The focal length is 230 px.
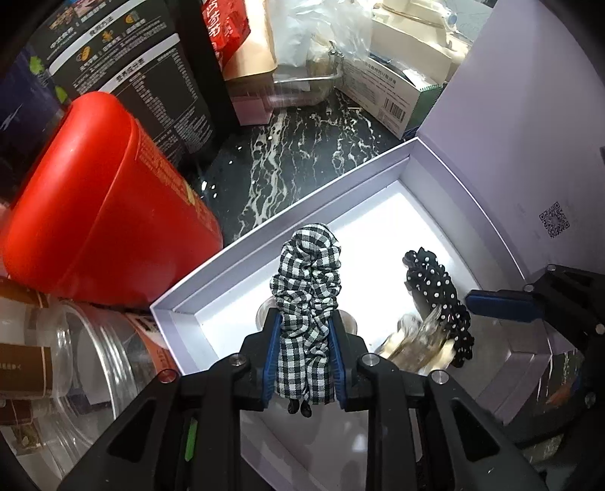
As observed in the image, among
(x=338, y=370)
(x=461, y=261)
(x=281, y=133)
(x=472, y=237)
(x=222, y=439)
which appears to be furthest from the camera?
(x=281, y=133)

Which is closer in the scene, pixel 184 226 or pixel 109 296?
pixel 109 296

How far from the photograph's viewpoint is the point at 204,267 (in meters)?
0.125

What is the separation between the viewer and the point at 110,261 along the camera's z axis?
0.075 meters

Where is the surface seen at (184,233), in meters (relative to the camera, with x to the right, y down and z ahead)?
(-0.067, -0.012, 0.120)

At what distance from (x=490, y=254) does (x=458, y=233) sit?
0.113 ft

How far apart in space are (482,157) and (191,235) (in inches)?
7.55

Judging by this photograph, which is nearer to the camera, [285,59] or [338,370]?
[338,370]

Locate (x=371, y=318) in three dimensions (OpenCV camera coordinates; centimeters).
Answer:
(5.2, 4.7, 16.4)

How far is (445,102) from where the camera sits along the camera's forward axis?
10.8 centimetres

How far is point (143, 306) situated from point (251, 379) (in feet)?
0.306

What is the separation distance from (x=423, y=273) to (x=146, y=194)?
0.579 ft

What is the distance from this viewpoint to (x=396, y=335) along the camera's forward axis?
0.144m

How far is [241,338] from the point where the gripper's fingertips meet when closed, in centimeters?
6.3

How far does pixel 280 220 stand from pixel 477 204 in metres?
0.137

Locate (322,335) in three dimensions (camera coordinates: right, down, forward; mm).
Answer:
(10, 38, 106)

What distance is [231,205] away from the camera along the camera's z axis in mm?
199

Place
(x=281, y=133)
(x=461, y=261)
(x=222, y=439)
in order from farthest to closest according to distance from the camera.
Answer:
(x=281, y=133), (x=461, y=261), (x=222, y=439)

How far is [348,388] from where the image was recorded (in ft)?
0.218

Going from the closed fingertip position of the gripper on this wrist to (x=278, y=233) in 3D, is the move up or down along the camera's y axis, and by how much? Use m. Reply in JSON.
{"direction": "up", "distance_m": 0.049}

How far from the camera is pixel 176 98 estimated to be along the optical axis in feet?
0.415

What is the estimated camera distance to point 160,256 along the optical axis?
106 millimetres

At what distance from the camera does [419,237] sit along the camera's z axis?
178 millimetres

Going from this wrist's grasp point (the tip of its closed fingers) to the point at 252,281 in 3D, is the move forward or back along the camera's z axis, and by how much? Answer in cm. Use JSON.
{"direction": "forward", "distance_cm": 4.4}

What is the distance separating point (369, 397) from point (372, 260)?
125 millimetres

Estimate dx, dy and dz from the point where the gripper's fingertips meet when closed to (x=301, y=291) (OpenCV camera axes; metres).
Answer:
(0.000, -0.017, -0.021)

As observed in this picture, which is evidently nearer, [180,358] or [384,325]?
[180,358]
